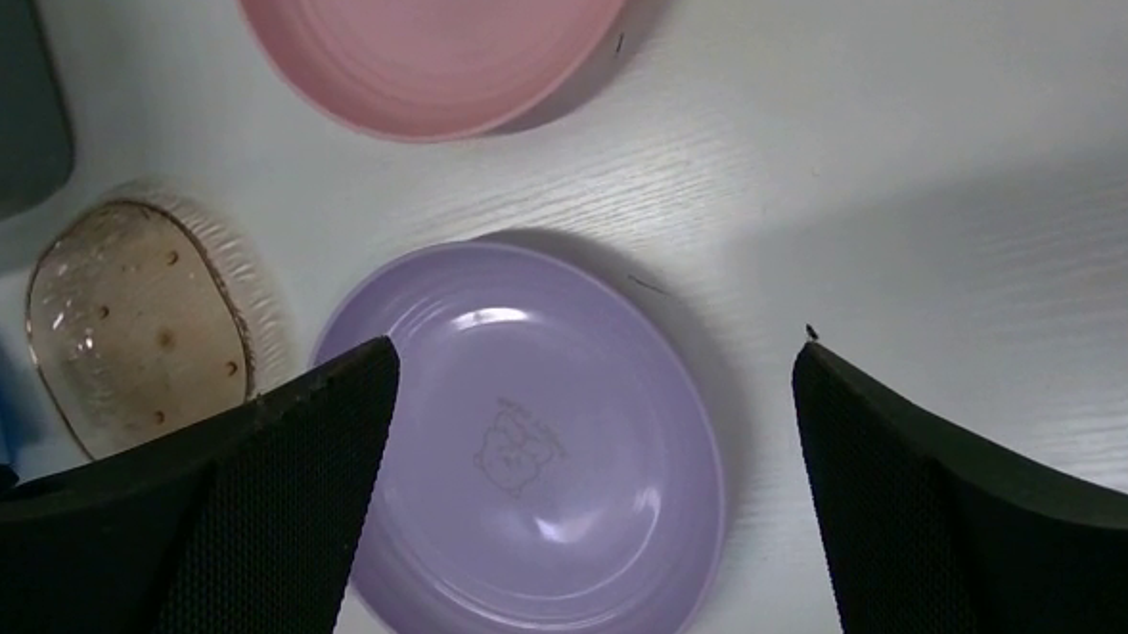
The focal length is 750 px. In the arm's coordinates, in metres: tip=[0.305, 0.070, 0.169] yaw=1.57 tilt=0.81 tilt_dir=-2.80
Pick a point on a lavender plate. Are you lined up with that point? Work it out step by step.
Lavender plate: pixel (542, 533)
Spot straight below the gripper: (745, 265)
Error right in the image ≈ -0.088 m
Error up in the image ≈ -0.125 m
Image right, in the arm's axes = (cos(yaw), sin(yaw)) = (cos(1.57), sin(1.57)) = (0.001, 1.000)
Image up, in the arm's axes = (-sin(yaw), cos(yaw)) = (-1.000, 0.001)
Move = error right * image right + error up * image up = -0.088 * (0.001, 1.000) + (-0.125) * (-1.000, 0.001) = (0.125, -0.088) m
New position = tip + move = (0.305, 0.070) + (0.125, -0.088) = (0.430, -0.018) m
Distance to move = sqrt(0.125^2 + (-0.088)^2) = 0.153 m
Lined up (within 0.02 m)? 0.153 >= 0.02, so no
